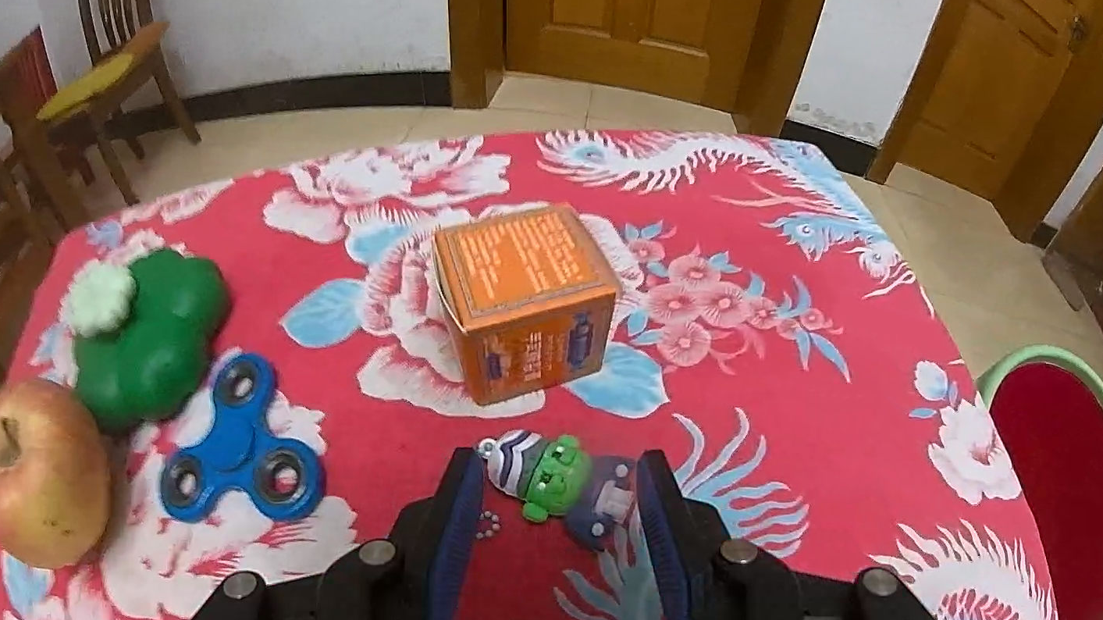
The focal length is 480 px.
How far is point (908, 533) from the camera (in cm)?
13.9
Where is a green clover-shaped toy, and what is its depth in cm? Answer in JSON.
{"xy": [154, 334], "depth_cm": 14.2}
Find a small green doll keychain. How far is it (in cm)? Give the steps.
Position in the image: (560, 482)
Endpoints: (533, 522), (574, 435)
Apparent span = sqrt((574 - 533)^2 + (522 - 435)^2) = 96 px
Real span ≈ 2.9 cm
Depth = focal length * real span / apparent span = 480 * 2.9 / 96 = 14.5 cm
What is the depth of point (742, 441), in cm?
16.1
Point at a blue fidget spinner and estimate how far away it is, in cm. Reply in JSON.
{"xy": [240, 455], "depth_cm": 13.5}
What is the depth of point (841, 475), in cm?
15.3
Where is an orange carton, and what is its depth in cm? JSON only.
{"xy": [525, 303], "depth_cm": 13.4}
